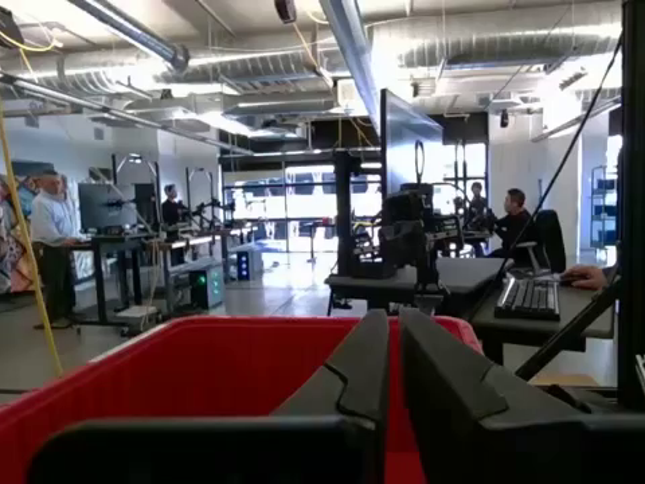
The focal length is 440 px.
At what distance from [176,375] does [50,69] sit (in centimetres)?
506.0

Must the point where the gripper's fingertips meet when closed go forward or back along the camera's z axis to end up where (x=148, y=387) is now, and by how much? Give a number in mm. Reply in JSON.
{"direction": "forward", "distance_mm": 438}

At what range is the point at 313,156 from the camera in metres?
5.674

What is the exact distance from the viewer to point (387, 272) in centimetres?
130.6

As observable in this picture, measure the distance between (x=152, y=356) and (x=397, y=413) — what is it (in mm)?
332

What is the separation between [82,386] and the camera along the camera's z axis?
0.444 meters

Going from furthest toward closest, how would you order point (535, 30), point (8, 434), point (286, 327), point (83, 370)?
point (535, 30)
point (286, 327)
point (83, 370)
point (8, 434)

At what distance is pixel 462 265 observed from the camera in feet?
4.806

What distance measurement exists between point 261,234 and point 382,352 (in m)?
5.778

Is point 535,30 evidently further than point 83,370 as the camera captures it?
Yes

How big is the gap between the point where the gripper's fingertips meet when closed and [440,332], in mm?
23

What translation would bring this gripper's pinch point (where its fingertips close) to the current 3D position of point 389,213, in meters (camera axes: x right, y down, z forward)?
(0.094, -0.068, 0.607)

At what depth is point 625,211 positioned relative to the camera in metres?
0.688

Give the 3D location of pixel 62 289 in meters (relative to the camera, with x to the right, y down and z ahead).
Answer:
(-2.645, 0.488, 4.564)

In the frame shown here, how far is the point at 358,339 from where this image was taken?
8.5 centimetres

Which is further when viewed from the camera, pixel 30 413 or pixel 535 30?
pixel 535 30

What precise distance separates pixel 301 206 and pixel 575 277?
449.3 cm

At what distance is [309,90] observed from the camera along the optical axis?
5.304m

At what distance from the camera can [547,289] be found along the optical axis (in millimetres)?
1269

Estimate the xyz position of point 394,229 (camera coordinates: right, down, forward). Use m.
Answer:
(0.118, -0.021, 0.705)

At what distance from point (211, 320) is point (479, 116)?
534.3 centimetres

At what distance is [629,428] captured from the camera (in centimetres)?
3.4

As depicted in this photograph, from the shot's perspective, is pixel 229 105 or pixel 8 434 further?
pixel 229 105

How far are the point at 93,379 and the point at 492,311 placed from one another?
968mm

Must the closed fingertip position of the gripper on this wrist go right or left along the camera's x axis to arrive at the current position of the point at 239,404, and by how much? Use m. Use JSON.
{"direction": "left", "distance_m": 0.135}

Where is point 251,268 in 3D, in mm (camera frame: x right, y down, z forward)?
(-919, 346, 5801)

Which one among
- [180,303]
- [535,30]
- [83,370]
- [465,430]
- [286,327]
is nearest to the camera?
[465,430]
